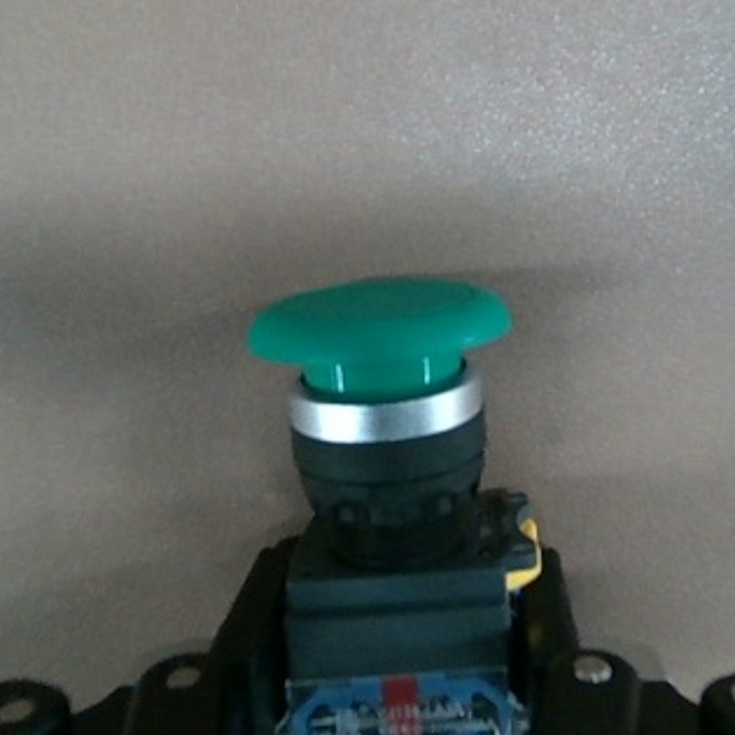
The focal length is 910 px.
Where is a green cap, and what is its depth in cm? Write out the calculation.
Position in the image: (372, 339)
Endpoints: (248, 339), (495, 339)
Span in pixels = 495 - 248 = 247 px
Physical span: about 3.6 cm
Depth = focal length * physical span / span in pixels = 910 * 3.6 / 247 = 13.3 cm
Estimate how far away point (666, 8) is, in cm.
14.9
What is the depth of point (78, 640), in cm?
15.7
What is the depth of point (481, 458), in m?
0.141
